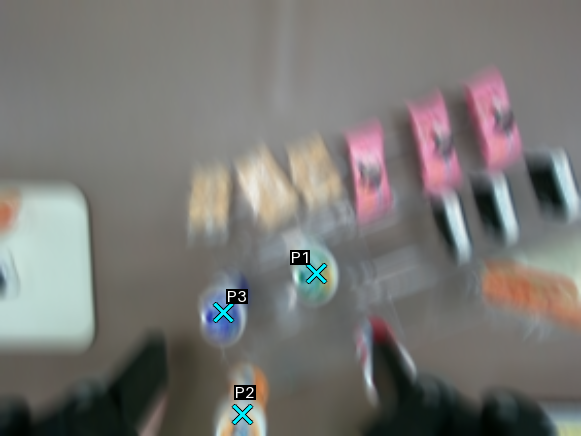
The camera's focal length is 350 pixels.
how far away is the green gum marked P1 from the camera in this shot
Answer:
42.3 cm
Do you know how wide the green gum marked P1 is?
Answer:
5.6 cm
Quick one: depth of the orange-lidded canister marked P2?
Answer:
37.7 cm
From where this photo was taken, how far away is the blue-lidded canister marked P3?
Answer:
42.7 cm
